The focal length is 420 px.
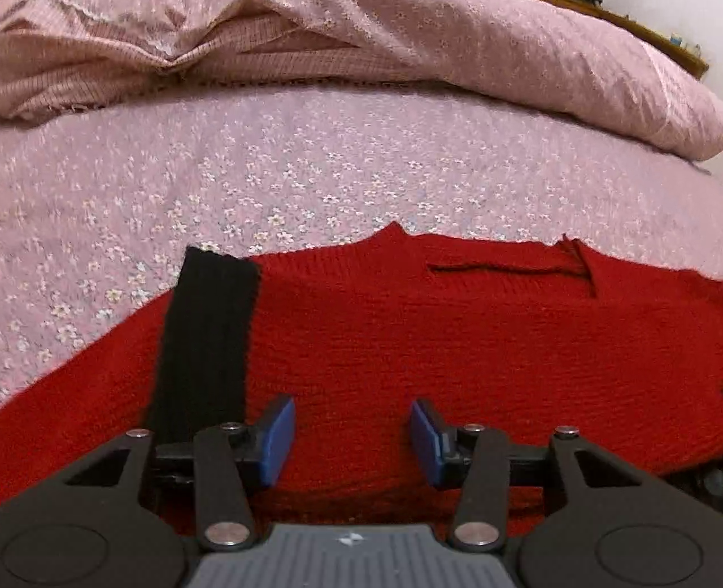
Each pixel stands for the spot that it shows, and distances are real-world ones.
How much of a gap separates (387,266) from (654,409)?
0.17 meters

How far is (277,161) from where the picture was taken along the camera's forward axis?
33.3cm

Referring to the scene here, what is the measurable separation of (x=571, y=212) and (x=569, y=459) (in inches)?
13.31

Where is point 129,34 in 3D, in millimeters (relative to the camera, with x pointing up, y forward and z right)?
(304, 367, -266)

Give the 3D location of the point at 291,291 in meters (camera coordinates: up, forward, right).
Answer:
(0.001, 0.191, -0.032)

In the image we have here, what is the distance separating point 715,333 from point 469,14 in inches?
17.98

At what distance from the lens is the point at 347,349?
0.18 metres

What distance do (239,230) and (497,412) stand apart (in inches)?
7.49

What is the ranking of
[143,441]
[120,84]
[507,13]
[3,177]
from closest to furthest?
[143,441], [3,177], [120,84], [507,13]

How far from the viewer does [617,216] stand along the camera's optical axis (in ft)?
1.24

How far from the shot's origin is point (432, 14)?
0.44 m

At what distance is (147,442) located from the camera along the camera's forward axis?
0.278 ft

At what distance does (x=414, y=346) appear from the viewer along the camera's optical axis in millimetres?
180

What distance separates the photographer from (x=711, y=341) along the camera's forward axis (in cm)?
21.9

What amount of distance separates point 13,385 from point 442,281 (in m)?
0.24

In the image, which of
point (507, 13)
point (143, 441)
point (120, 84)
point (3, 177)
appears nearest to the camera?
point (143, 441)

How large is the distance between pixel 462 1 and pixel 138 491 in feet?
1.92

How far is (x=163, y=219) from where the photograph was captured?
0.26m

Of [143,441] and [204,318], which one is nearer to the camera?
[143,441]

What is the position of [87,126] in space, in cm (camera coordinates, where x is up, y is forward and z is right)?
(17.9, 34.9, -28.5)

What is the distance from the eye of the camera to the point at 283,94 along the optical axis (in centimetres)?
44.2

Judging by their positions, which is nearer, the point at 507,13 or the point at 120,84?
the point at 120,84

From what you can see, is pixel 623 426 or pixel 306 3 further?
pixel 306 3
